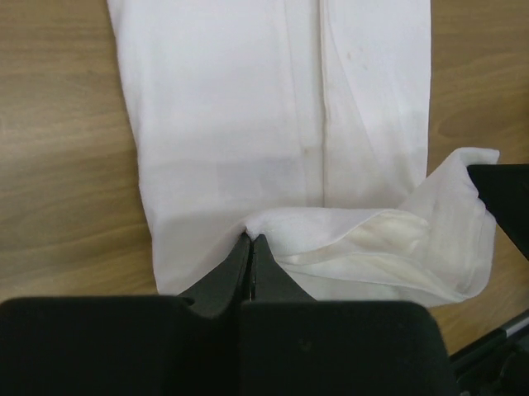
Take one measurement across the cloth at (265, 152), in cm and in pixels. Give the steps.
True size ≈ 22.5 cm
Opposite edges: (138, 152), (496, 152)
Apparent size = 496 − 138 = 358 px
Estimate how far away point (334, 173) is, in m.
0.254
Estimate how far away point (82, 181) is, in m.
0.189
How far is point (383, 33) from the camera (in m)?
0.259
